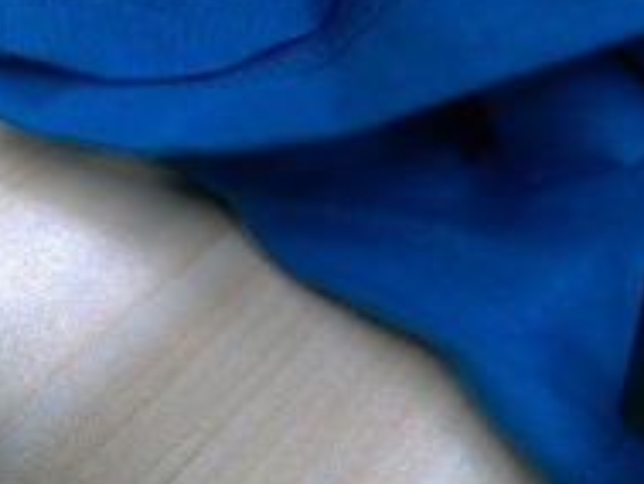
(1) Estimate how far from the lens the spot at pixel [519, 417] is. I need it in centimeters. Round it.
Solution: Approximately 10 cm
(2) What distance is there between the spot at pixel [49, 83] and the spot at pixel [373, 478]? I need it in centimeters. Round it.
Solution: Approximately 7 cm
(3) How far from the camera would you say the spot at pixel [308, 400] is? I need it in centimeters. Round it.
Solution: Approximately 10 cm
